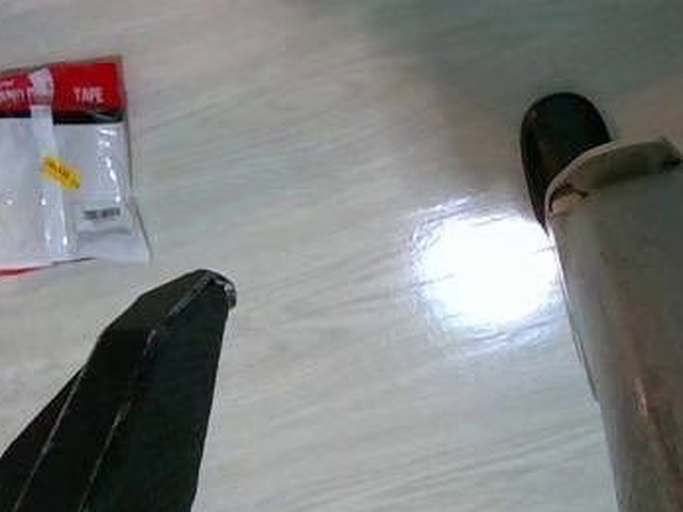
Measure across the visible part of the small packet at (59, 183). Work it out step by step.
Real size ≈ 15.4 cm
Opposite edges: (47, 66), (68, 260)
Size in the image = √((68 - 47)² + (260 - 66)²) = 195 px
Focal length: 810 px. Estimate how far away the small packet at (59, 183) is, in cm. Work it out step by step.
Depth = focal length · real size / size in the image = 810 · 15.4 / 195 = 64.0 cm
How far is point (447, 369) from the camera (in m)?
0.667
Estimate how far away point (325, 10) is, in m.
0.605
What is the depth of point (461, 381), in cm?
66.9
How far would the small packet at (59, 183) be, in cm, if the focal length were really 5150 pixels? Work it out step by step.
Depth = focal length · real size / size in the image = 5150 · 15.4 / 195 = 406.7 cm
